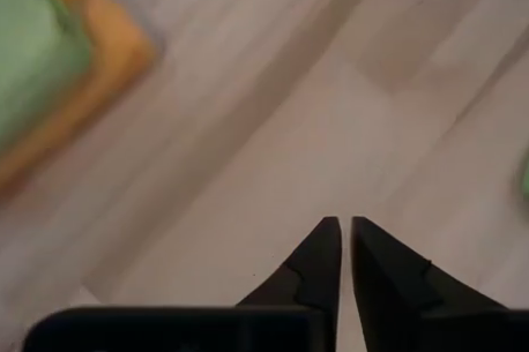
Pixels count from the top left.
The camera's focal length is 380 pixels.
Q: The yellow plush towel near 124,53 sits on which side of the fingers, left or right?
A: left
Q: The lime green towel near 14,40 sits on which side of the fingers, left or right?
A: left
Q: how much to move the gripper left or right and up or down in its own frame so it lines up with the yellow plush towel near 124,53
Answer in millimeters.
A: left 155 millimeters, up 45 millimeters
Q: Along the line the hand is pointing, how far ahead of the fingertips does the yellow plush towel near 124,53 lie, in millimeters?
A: approximately 199 millimeters
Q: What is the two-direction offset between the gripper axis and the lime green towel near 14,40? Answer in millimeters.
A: left 221 millimeters, up 54 millimeters
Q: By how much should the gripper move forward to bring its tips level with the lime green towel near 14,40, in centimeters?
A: approximately 17.9 centimeters
